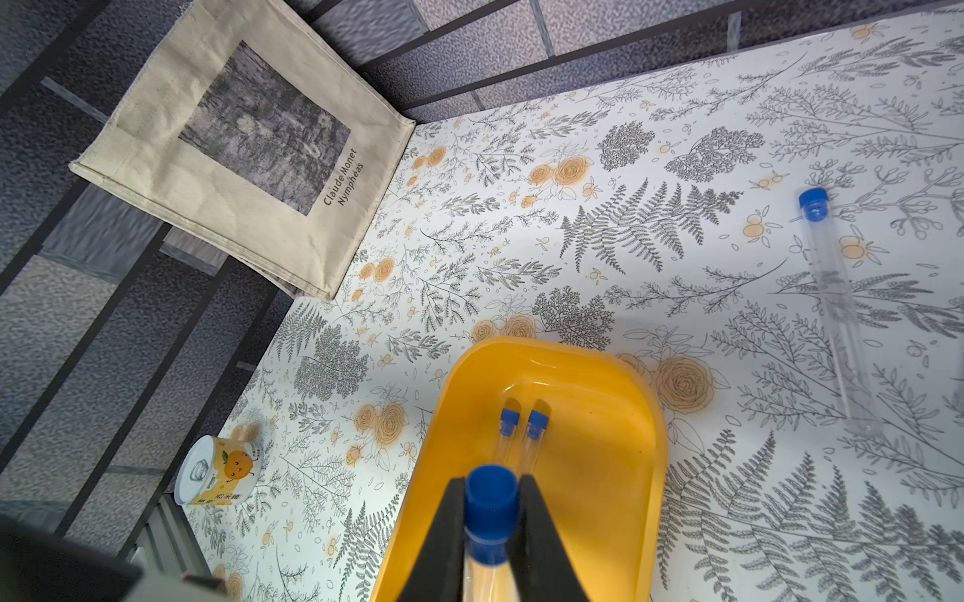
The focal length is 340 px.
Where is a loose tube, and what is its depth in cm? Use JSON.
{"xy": [835, 291], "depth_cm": 22.6}
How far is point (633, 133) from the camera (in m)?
0.369
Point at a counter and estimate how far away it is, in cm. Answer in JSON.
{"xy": [574, 235], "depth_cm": 35.3}
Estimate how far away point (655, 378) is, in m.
0.259
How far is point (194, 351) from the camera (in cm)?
55.9
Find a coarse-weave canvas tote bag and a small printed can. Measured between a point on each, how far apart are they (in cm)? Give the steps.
Coarse-weave canvas tote bag: pixel (235, 156), depth ≈ 46.2 cm
Small printed can: pixel (218, 471), depth ≈ 40.9 cm
Gap across the image ≈ 37.9 cm
Depth gap = 46.2 − 40.9 = 5.3 cm
Straight-line distance = √(gap across the image² + depth gap²) = √(37.9² + 5.3²) = 38.3 cm
